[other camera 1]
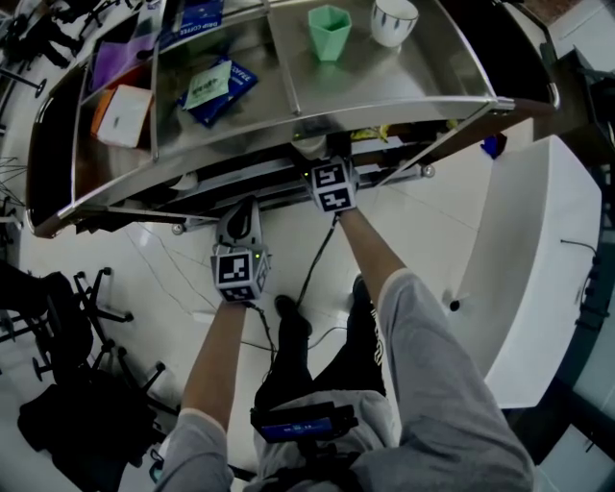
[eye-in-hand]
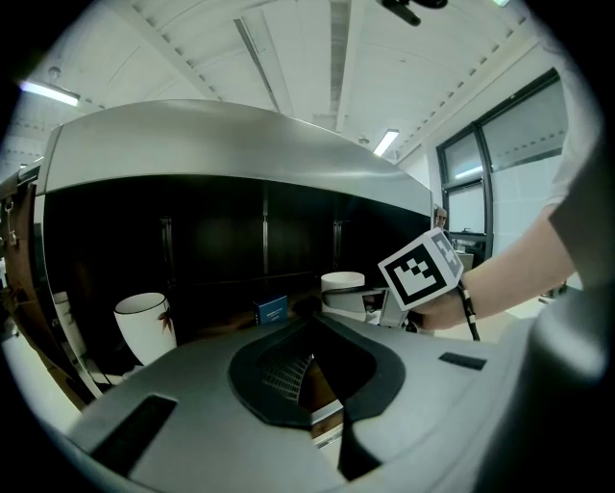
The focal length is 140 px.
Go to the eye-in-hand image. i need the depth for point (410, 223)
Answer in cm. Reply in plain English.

The camera is 40.6 centimeters from point (410, 223).

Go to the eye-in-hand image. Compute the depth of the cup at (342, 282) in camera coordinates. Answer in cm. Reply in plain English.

23.5 centimeters, roughly.

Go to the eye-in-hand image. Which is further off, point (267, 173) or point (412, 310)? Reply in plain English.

It would be point (412, 310).

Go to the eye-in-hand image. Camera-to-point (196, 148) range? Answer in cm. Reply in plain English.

8.9 centimeters, roughly.

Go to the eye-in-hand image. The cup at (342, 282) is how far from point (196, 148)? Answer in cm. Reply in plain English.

~25.2 centimeters

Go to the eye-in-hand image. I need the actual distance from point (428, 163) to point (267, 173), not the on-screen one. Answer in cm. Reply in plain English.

That's roughly 337.6 centimeters.

